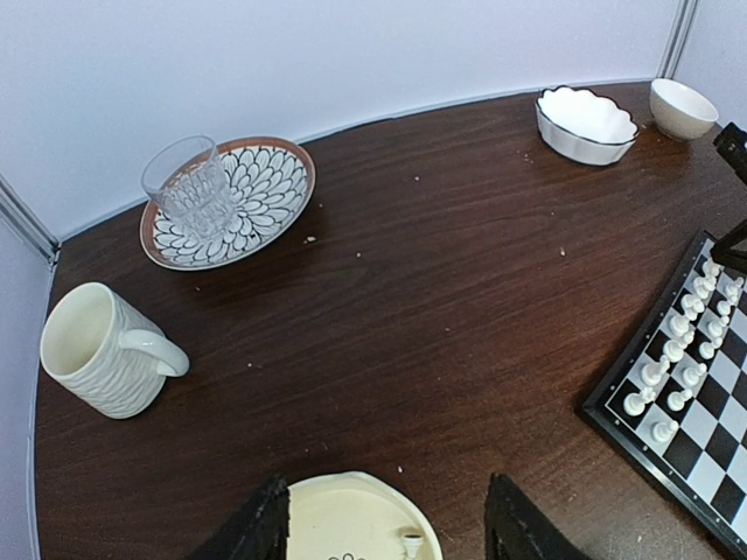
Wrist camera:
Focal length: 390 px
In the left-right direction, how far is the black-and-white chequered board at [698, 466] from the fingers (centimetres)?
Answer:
right: 24.3
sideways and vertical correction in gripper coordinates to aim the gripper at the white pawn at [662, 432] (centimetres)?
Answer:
right: 20.8 / down: 10.6
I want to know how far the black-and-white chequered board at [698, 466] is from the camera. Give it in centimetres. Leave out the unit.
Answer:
21.7
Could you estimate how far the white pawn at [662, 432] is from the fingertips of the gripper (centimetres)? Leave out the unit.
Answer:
25.7
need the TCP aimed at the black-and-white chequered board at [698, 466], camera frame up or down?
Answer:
down
